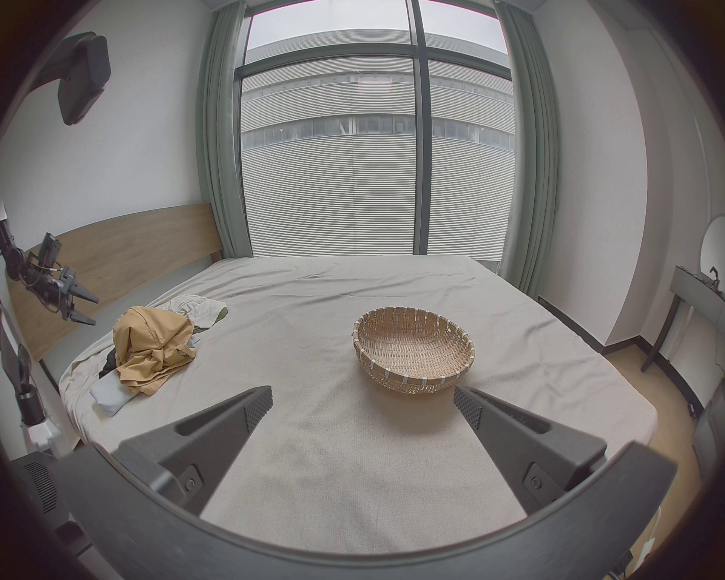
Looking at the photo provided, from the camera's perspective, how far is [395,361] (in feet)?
1.473

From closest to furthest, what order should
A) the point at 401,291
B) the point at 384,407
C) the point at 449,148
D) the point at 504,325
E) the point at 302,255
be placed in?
the point at 384,407, the point at 504,325, the point at 401,291, the point at 449,148, the point at 302,255

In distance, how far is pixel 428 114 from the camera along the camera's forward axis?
1.000 metres

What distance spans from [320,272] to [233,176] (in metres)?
1.044

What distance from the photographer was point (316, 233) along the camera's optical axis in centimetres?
144.5

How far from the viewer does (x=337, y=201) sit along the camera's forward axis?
1.356 meters

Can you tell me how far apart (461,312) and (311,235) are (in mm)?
1200

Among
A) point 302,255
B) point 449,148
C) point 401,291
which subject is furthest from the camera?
point 302,255

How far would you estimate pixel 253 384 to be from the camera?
37.7cm

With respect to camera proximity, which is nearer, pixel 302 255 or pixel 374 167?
pixel 374 167

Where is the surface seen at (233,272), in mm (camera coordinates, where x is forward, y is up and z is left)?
(1079, 109, 794)

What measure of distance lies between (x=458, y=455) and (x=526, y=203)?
1.583m

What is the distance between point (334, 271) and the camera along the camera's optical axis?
1051mm

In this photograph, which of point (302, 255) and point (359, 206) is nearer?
point (359, 206)

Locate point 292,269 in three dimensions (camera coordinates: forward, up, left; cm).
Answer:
(111.7, 12.4, 40.8)

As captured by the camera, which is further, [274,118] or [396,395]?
[274,118]

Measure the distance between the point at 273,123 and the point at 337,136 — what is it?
1.712 ft

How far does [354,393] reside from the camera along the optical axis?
370mm

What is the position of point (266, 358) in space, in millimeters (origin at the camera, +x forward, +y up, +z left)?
(467, -177, 248)

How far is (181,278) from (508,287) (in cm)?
196.5

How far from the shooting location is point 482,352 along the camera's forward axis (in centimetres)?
45.0

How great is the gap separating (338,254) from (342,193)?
18.16 inches

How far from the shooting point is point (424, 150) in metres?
1.110
